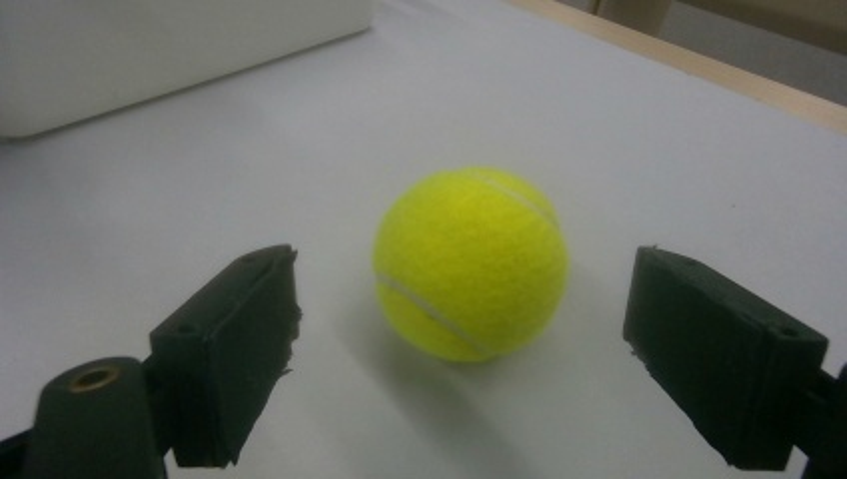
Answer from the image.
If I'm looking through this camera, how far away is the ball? The ball sits about 12.7cm away.
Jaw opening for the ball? Around 6.2cm across.
